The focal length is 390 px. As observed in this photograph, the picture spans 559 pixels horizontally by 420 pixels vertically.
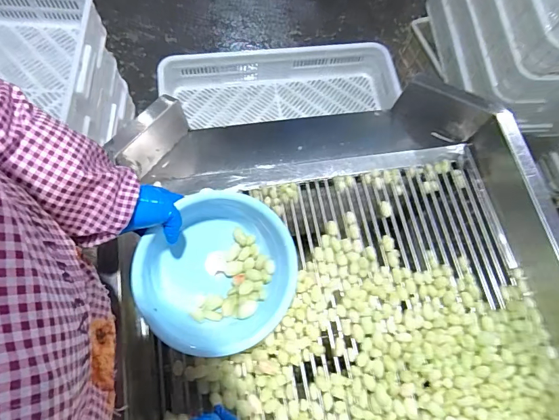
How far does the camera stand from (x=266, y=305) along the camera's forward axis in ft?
1.888

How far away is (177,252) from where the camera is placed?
0.573 meters

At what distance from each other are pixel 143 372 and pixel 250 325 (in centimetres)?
18.4

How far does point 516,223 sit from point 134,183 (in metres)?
0.647

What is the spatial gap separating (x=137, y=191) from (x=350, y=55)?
759mm

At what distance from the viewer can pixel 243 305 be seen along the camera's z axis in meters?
0.581

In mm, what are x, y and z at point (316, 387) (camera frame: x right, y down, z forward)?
(56, 269, 593)

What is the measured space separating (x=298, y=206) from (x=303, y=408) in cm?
32.3

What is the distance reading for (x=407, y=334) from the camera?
617 mm

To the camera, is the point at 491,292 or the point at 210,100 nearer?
the point at 491,292

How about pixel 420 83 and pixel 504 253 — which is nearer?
pixel 504 253

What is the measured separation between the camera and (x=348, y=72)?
1.038 m

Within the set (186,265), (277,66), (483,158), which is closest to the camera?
(186,265)

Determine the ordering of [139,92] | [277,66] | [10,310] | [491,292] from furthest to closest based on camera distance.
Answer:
1. [139,92]
2. [277,66]
3. [491,292]
4. [10,310]

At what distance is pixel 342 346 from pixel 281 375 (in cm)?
10.5

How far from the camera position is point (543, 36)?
84.2 cm

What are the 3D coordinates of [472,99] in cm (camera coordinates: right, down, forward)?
(34.2, -19.5, 69.6)

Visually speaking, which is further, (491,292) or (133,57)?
(133,57)

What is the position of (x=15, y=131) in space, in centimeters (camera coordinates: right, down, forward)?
(-24.5, -7.3, 36.3)

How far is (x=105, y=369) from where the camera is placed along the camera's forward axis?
0.376 m

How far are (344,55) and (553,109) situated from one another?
0.556 meters

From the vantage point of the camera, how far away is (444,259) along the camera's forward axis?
0.675 metres

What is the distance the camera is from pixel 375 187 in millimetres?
721
